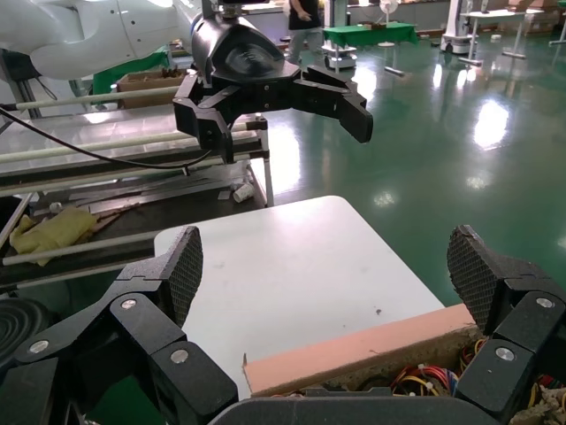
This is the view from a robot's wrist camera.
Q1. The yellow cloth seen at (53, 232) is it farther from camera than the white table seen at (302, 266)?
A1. Yes.

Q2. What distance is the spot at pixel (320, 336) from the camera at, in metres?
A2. Looks like 0.761 m.

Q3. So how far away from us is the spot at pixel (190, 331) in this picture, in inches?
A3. Somewhere near 31.5 in.

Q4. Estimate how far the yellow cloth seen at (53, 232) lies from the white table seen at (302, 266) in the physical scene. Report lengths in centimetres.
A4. approx 112.7 cm

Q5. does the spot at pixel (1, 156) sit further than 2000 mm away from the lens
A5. No.

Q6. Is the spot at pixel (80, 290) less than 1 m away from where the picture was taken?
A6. No.

